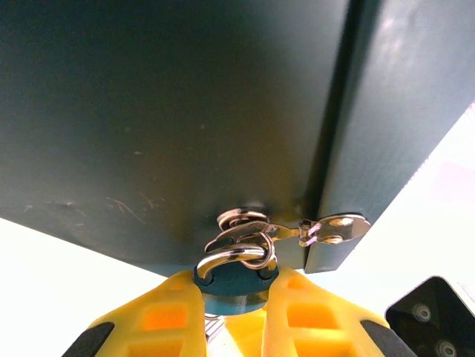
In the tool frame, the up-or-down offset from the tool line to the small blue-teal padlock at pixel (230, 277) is 1 centimeter up.
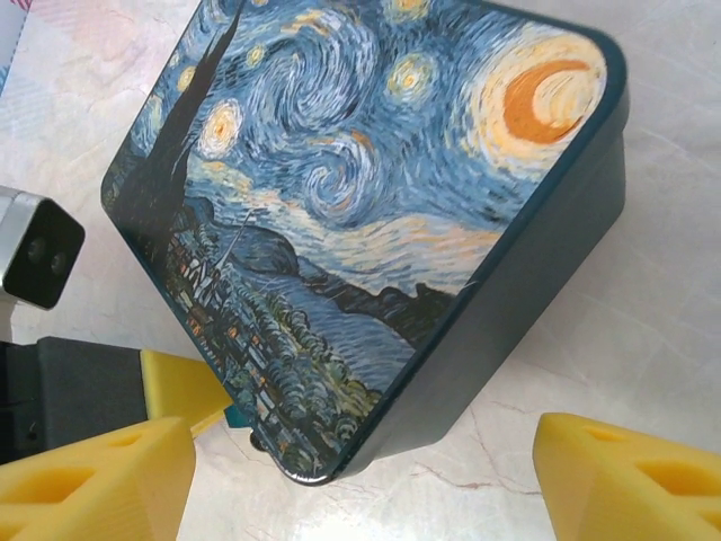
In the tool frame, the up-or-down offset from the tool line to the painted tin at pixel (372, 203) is 4 centimeters up.
